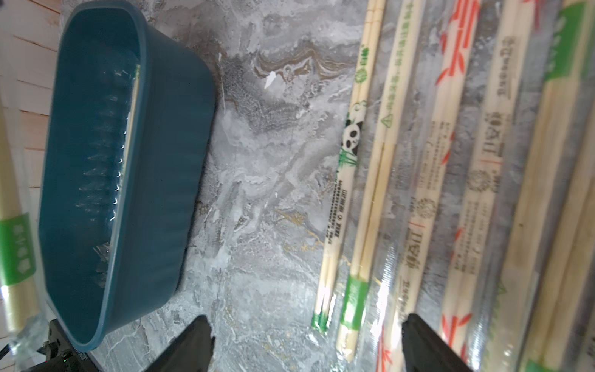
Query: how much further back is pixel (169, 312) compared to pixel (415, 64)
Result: approximately 12.6cm
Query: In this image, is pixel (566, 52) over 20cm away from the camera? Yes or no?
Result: no
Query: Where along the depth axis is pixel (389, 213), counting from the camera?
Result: approximately 13.7cm
